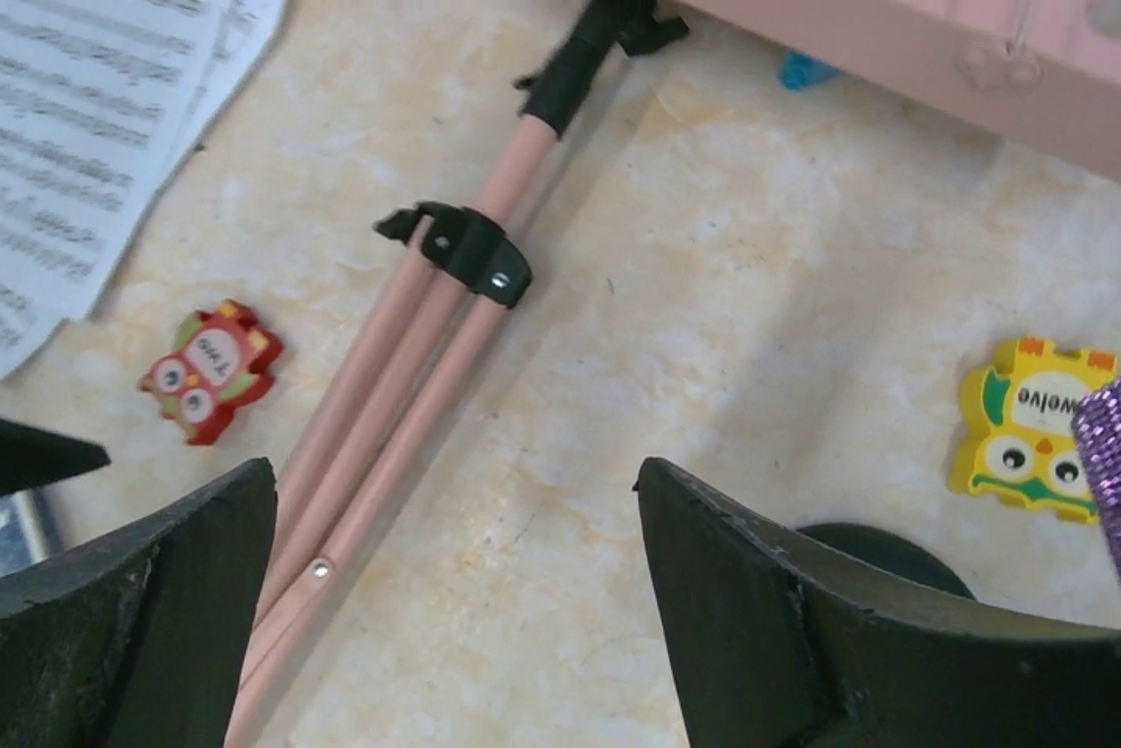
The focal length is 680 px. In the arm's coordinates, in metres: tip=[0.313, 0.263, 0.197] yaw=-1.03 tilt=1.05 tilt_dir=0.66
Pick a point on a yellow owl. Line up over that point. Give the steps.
Yellow owl: pixel (1036, 426)
Spot straight below the gripper: (540, 484)
Offset right in the picture ≈ 0.204 m
Offset up in the picture ≈ 0.022 m
Picture right, in the arm's axes = (cos(yaw), sin(yaw)) = (cos(-1.03), sin(-1.03)) = (0.515, -0.857)
Picture up, in the arm's axes = (-sin(yaw), cos(yaw)) = (0.857, 0.515)
Move = offset right × picture right + offset up × picture up = 0.204 × (0.515, -0.857) + 0.022 × (0.857, 0.515) = (0.124, -0.163) m
New position = tip + move = (0.313, 0.263) + (0.124, -0.163) = (0.437, 0.100) m
Length of the move = √(0.124² + (-0.163)²) = 0.205 m
Lined up to begin with (within 0.02 m)? 0.205 ≥ 0.02, so no
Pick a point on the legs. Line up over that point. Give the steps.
Legs: pixel (393, 391)
Spot straight below the gripper: (540, 484)
Offset right in the picture ≈ -0.063 m
Offset up in the picture ≈ 0.041 m
Picture right, in the arm's axes = (cos(yaw), sin(yaw)) = (cos(-1.03), sin(-1.03)) = (0.515, -0.857)
Picture up, in the arm's axes = (-sin(yaw), cos(yaw)) = (0.857, 0.515)
Move = offset right × picture right + offset up × picture up = -0.063 × (0.515, -0.857) + 0.041 × (0.857, 0.515) = (0.003, 0.075) m
New position = tip + move = (0.313, 0.263) + (0.003, 0.075) = (0.316, 0.338) m
Length of the move = √(0.003² + 0.075²) = 0.075 m
Lined up to begin with (within 0.02 m)? 0.075 ≥ 0.02, so no
